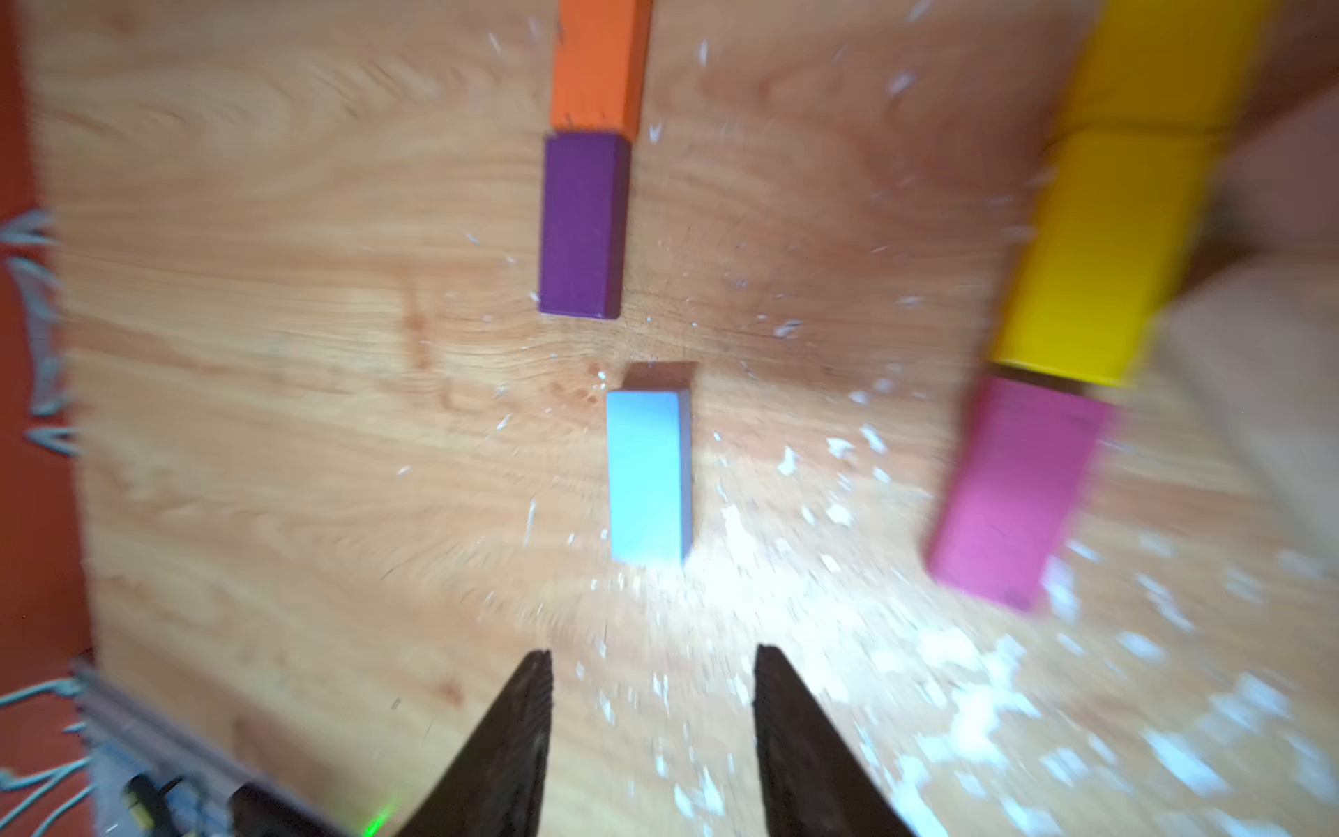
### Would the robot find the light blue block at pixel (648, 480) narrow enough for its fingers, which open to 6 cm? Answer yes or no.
yes

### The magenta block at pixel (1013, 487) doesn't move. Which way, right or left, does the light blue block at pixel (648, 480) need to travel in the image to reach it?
right

